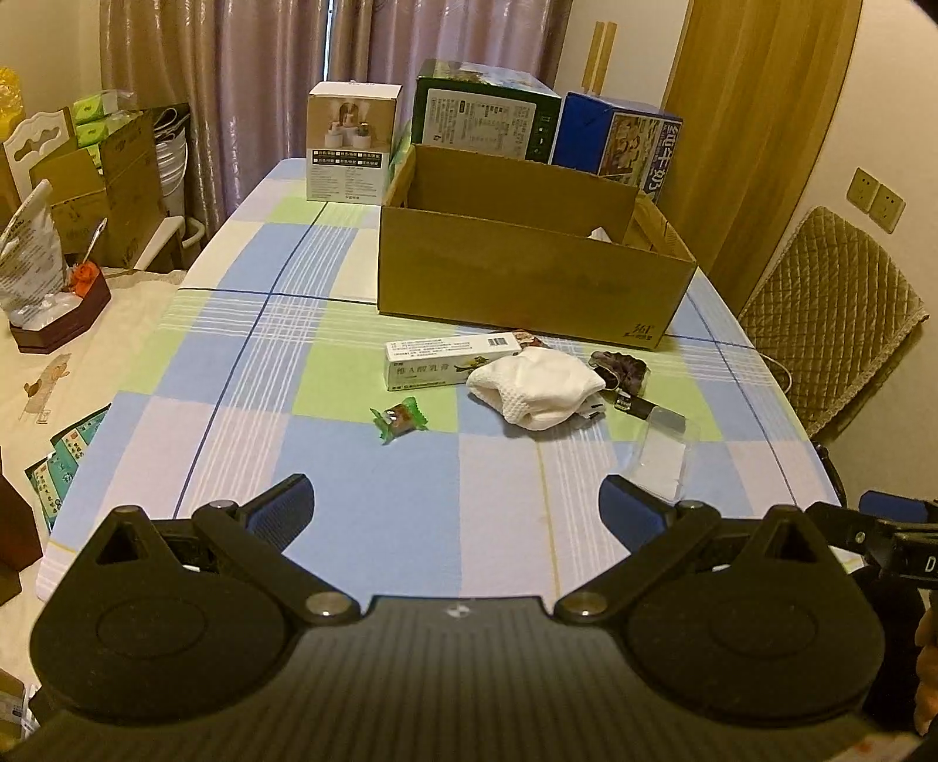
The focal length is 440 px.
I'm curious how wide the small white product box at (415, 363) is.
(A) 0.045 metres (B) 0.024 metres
(A)
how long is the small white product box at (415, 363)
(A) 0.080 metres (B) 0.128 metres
(B)
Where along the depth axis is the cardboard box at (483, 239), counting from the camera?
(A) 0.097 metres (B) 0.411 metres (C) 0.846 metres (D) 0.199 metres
(B)
